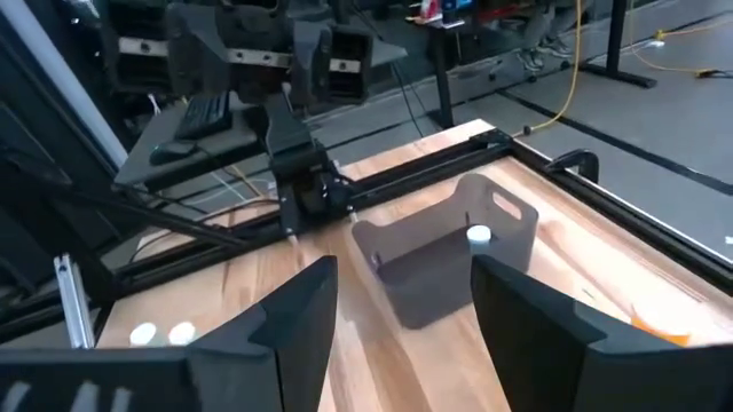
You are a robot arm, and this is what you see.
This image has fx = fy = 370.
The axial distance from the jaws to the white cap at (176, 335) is 0.240 metres.
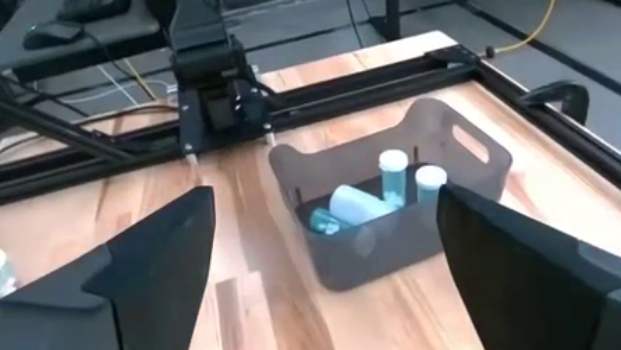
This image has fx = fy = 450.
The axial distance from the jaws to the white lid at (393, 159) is 0.297 metres.
